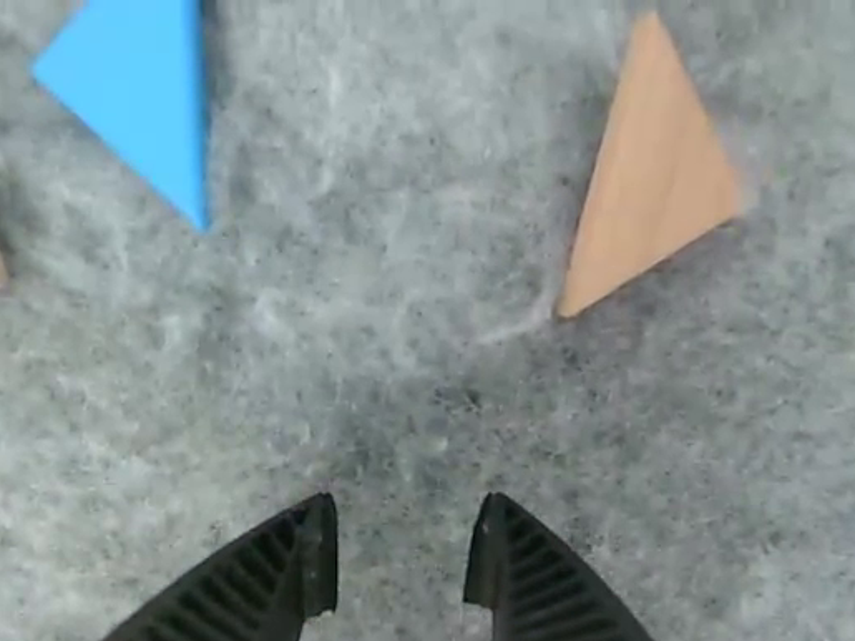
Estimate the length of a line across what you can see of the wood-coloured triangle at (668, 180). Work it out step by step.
Actual span ≈ 2.5 cm
Endpoints: (597, 161), (744, 201)
Apparent span = √((744 − 597)² + (201 − 161)²) = 152 px
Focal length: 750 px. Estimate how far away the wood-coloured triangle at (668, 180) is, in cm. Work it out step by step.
Distance from the camera = focal length × actual span / apparent span = 750 × 2.5 / 152 = 12.3 cm
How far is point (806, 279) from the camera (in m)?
0.136
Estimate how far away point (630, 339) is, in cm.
13.5
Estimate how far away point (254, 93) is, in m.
0.124
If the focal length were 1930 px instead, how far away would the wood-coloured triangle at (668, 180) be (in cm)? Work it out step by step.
Distance from the camera = focal length × actual span / apparent span = 1930 × 2.5 / 152 = 31.7 cm
